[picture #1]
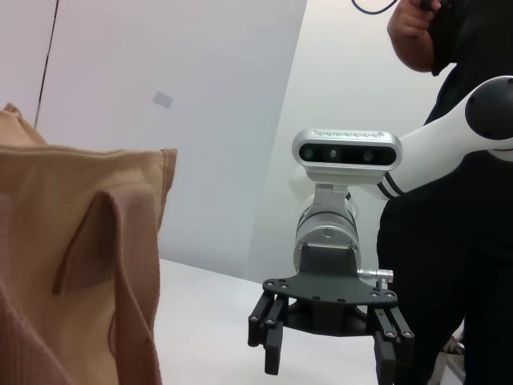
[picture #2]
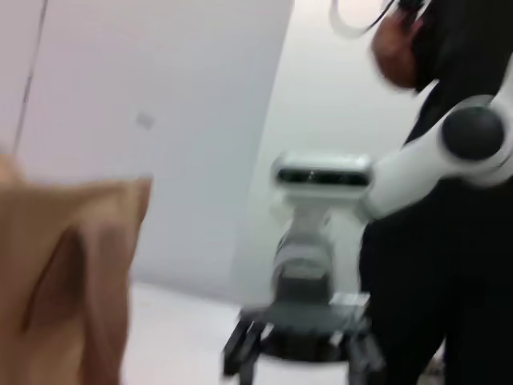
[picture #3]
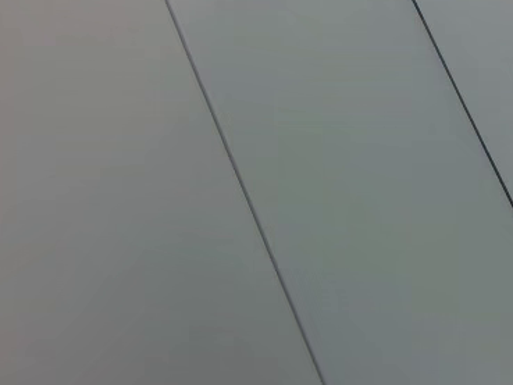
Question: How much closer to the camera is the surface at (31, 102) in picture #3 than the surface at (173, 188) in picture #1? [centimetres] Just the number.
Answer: 32.7

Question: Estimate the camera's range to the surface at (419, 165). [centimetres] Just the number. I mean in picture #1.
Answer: 57.5

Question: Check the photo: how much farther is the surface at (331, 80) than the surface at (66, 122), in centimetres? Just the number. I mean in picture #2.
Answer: 94.3

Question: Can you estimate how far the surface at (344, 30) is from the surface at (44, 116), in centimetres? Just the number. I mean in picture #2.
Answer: 125.5

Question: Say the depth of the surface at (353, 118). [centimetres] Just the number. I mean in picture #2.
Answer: 180.4

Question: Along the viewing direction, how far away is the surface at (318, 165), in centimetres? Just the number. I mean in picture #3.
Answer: 76.9

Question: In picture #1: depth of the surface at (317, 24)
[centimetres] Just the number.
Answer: 174.8

